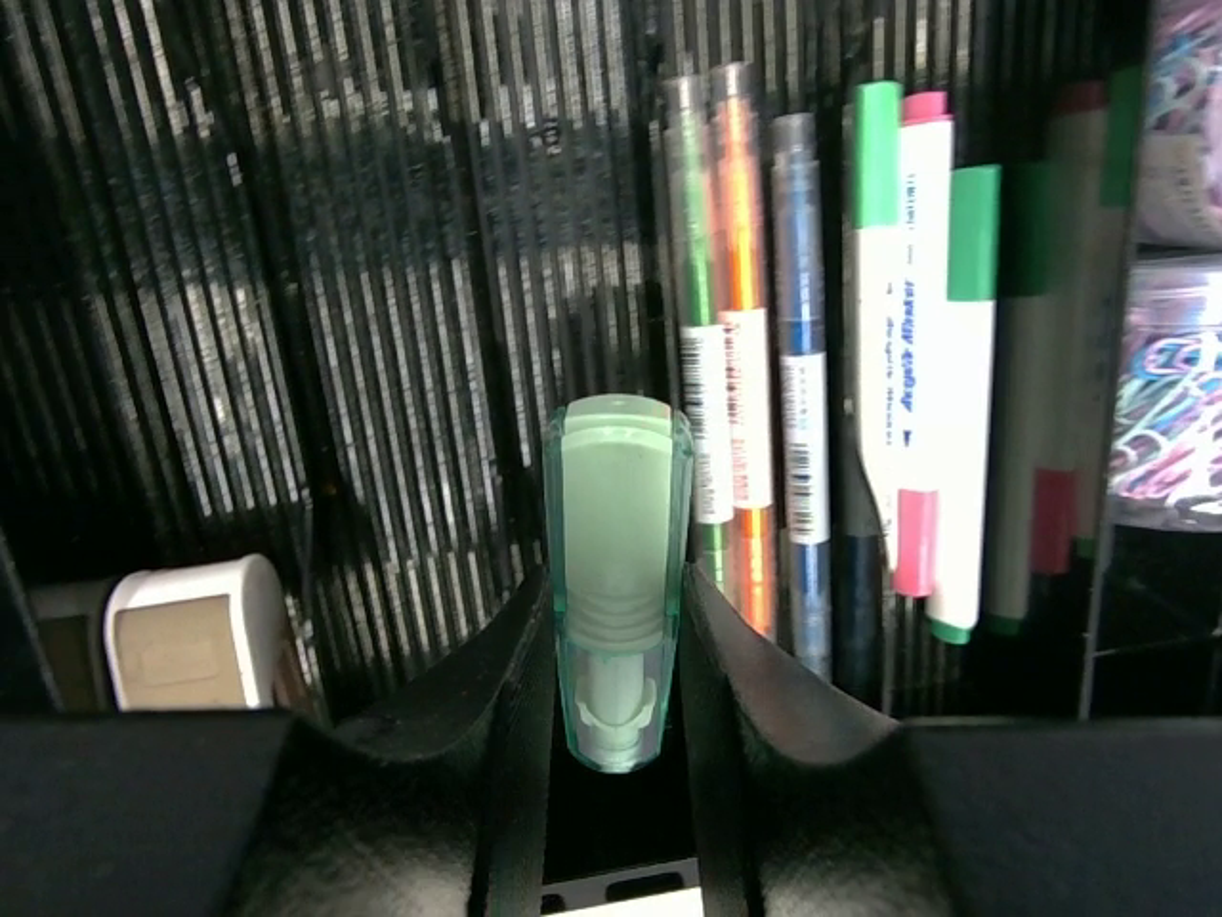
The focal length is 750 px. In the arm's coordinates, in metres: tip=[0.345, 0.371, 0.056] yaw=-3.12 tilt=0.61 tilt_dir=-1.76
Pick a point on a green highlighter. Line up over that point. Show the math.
Green highlighter: pixel (615, 554)
Going straight down, the gripper lands at: (619, 560)
Offset right in the image ≈ -0.002 m
Offset up in the image ≈ 0.007 m
Image right, in the arm's axes = (cos(yaw), sin(yaw)) = (cos(-3.12), sin(-3.12)) = (-1.000, -0.022)
Image up, in the arm's axes = (-sin(yaw), cos(yaw)) = (0.022, -1.000)
Move = offset right × image right + offset up × image up = -0.002 × (-1.000, -0.022) + 0.007 × (0.022, -1.000) = (0.002, -0.007) m
Target = tip + move = (0.345, 0.371) + (0.002, -0.007) = (0.347, 0.364) m
Distance to move = √(0.002² + (-0.007)²) = 0.007 m
Lined up before moving (within 0.02 m)? 0.007 < 0.02, so yes
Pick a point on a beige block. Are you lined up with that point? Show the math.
Beige block: pixel (193, 640)
Going straight down, the gripper lands at: (619, 560)
Offset right in the image ≈ -0.086 m
Offset up in the image ≈ -0.017 m
Image right, in the arm's axes = (cos(yaw), sin(yaw)) = (cos(-3.12), sin(-3.12)) = (-1.000, -0.022)
Image up, in the arm's axes = (-sin(yaw), cos(yaw)) = (0.022, -1.000)
Move = offset right × image right + offset up × image up = -0.086 × (-1.000, -0.022) + (-0.017) × (0.022, -1.000) = (0.086, 0.019) m
Target = tip + move = (0.345, 0.371) + (0.086, 0.019) = (0.431, 0.390) m
Distance to move = √(0.086² + 0.019²) = 0.088 m
Lined up (within 0.02 m)? 0.088 ≥ 0.02, so no
